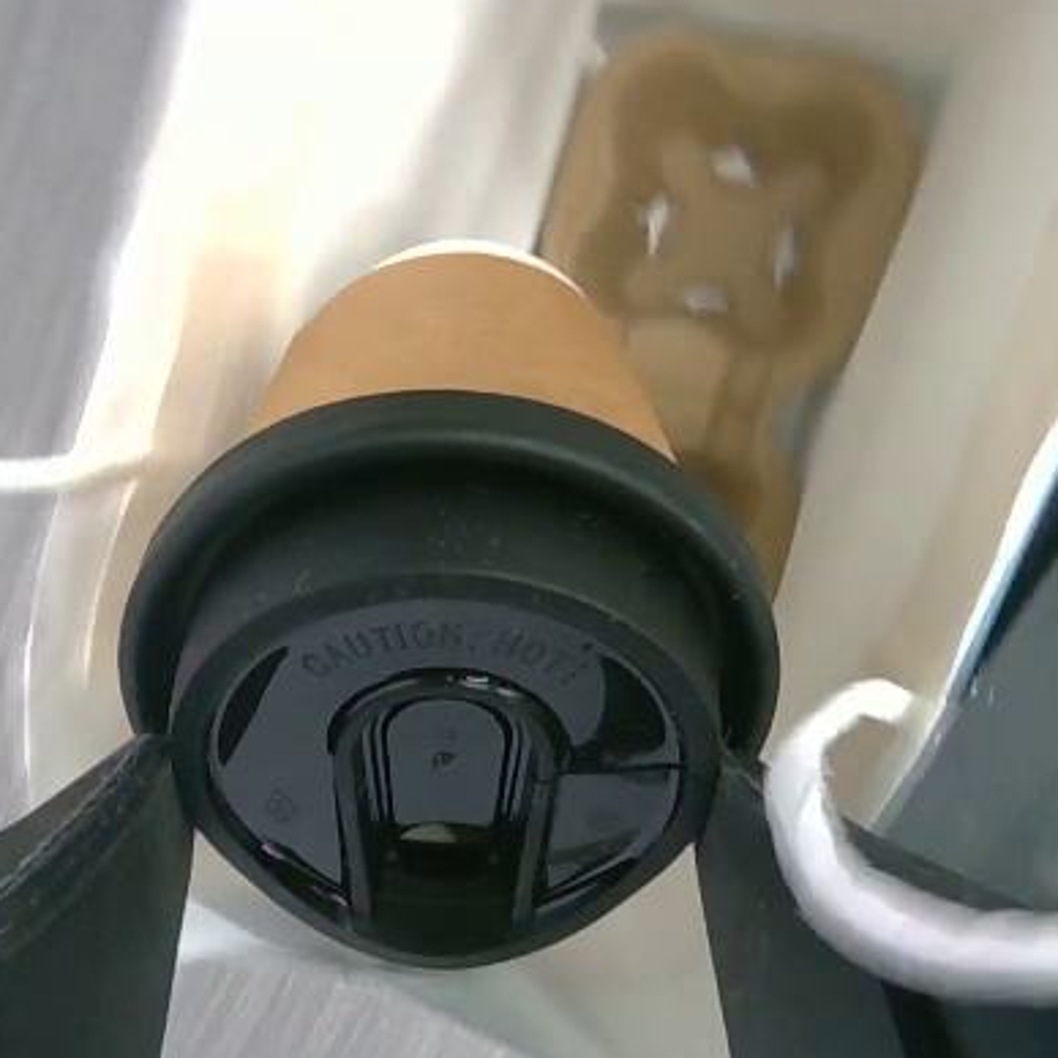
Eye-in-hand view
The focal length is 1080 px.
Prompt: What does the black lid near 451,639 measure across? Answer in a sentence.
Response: The real width of the black lid near 451,639 is roughly 7.9 centimetres.

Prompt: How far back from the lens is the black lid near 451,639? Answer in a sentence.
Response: The estimated depth of the black lid near 451,639 from the camera is 12.5 centimetres.

